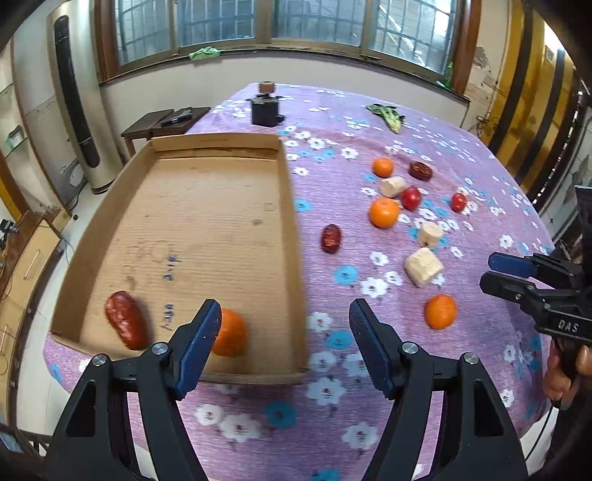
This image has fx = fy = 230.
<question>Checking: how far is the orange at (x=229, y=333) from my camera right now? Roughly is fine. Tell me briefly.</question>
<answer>0.14 m or so.</answer>
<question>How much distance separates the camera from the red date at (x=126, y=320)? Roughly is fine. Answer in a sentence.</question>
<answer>It's 0.13 m away.</answer>
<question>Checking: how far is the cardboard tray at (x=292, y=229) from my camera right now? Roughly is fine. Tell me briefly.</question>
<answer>0.20 m or so.</answer>
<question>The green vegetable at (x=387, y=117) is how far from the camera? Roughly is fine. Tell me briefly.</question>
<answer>Looks like 0.47 m.</answer>
